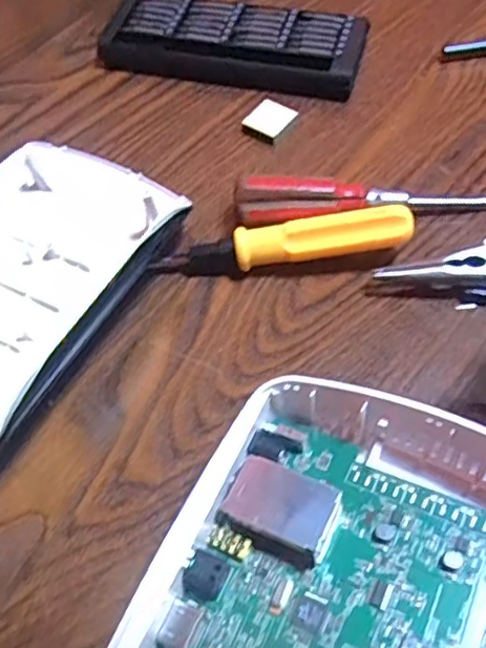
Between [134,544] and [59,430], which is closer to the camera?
[134,544]

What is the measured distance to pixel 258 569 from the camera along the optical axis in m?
0.227

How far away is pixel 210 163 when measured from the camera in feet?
1.182

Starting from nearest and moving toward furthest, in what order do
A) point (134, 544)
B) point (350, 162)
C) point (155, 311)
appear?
point (134, 544), point (155, 311), point (350, 162)

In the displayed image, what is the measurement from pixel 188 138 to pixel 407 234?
0.477ft

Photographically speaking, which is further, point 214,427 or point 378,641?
point 214,427

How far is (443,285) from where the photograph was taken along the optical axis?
298 mm

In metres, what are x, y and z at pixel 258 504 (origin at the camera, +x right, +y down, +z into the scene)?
(0.006, 0.064, 0.226)

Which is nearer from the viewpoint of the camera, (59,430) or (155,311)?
(59,430)

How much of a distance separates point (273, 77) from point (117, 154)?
103 millimetres

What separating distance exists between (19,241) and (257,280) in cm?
12.0

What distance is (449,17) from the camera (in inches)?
16.48

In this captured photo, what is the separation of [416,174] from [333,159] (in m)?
0.045

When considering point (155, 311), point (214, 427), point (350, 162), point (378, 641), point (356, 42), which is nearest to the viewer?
point (378, 641)

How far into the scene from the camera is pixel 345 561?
225 mm

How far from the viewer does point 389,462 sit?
0.832 feet

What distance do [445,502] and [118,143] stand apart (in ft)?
0.854

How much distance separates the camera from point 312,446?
254 millimetres

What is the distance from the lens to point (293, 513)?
0.223m

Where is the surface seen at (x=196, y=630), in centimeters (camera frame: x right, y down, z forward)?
(-1.6, 10.4, 21.6)

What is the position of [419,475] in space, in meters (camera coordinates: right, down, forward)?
(0.069, 0.059, 0.249)

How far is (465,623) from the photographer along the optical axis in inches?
8.26

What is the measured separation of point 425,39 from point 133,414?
29.8cm
